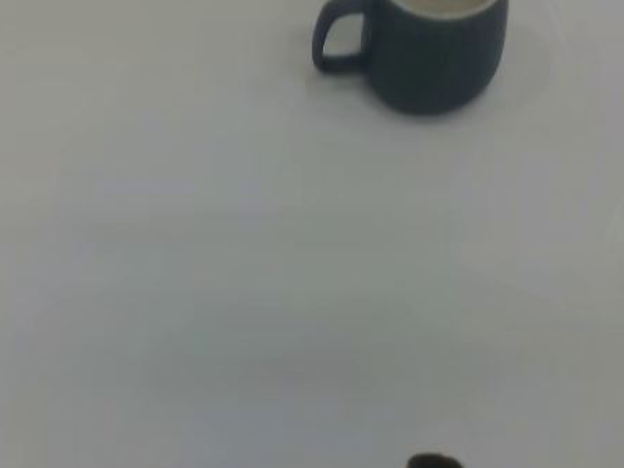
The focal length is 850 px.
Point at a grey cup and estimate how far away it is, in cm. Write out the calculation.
Pixel: (428, 31)
Edges: (312, 45), (503, 45)
Span in the image = 503 − 312 = 191 px
Real span ≈ 12.4 cm
Depth = focal length × real span ÷ span in the image = 850 × 12.4 ÷ 191 = 55.2 cm
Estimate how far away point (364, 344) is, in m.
0.514
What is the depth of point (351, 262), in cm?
53.8
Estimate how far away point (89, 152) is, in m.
0.579
